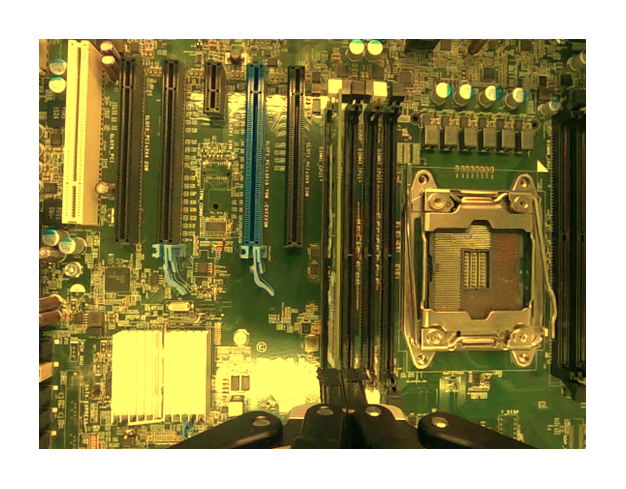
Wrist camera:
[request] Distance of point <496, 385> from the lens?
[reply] Seen from the camera, point <496, 385> lies at a depth of 7.9 in.
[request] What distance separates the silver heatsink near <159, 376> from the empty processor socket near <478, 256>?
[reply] In the real scene, the silver heatsink near <159, 376> and the empty processor socket near <478, 256> are separated by 6.8 in, point to point.
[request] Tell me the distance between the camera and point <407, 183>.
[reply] The picture puts point <407, 183> at a depth of 7.7 in.
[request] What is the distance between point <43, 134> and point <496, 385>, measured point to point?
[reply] A string stretched from point <43, 134> to point <496, 385> would measure 10.5 in.
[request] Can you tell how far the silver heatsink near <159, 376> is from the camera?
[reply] Along the camera's viewing axis, the silver heatsink near <159, 376> is 7.3 in out.
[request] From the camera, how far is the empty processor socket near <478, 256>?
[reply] The scene depth at the empty processor socket near <478, 256> is 7.8 in.
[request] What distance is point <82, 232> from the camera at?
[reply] Seen from the camera, point <82, 232> lies at a depth of 7.6 in.
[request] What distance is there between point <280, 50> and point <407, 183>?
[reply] Point <407, 183> lies at a distance from point <280, 50> of about 3.8 in.
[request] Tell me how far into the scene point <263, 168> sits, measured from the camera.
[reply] From the lens, point <263, 168> is about 7.7 in away.
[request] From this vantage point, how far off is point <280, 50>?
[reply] Along the camera's viewing axis, point <280, 50> is 7.8 in out.
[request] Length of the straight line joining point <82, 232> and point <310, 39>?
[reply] The Euclidean distance from point <82, 232> to point <310, 39> measures 6.0 in.
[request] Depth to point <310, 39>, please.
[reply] Point <310, 39> is at a depth of 7.8 in.
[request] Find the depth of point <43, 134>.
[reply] The scene depth at point <43, 134> is 7.5 in.
